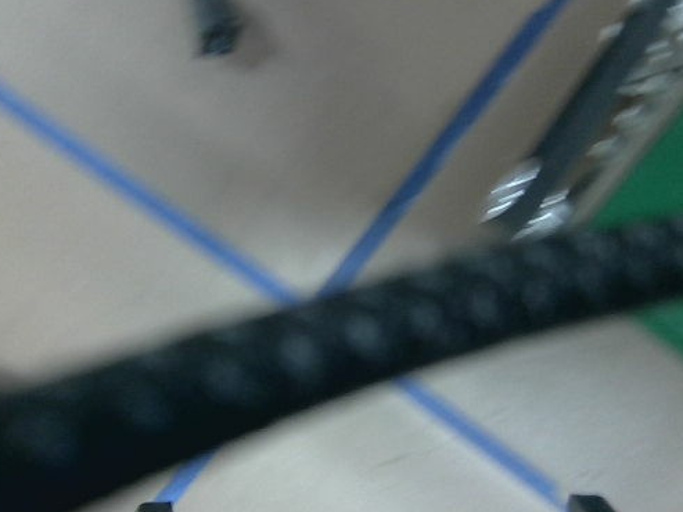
Straight-line distance, the surface at <74, 227> to the surface at <338, 348>: 14.6 cm.
Looking through the camera, the surface at <89, 25> is about 27.9 cm away.
The segment joining the surface at <220, 150> and the surface at <89, 25> has a length of 7.7 cm.
In this image, the depth of the surface at <304, 161> is roughly 28.9 cm.
Of the surface at <74, 227> and the surface at <338, 348>, the one sitting further away is the surface at <74, 227>.
